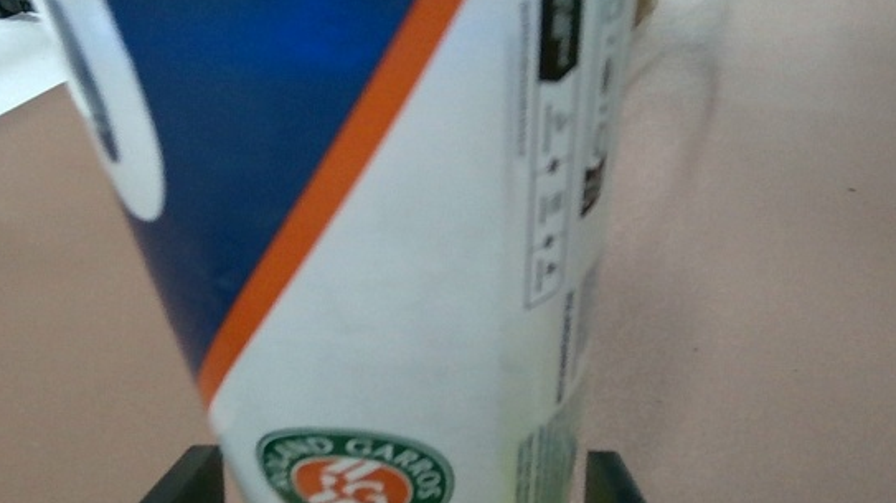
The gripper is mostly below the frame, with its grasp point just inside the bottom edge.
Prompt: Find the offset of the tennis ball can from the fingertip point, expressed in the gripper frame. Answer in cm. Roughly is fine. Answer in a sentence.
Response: Move 0 centimetres to the left, 9 centimetres up and 9 centimetres back.

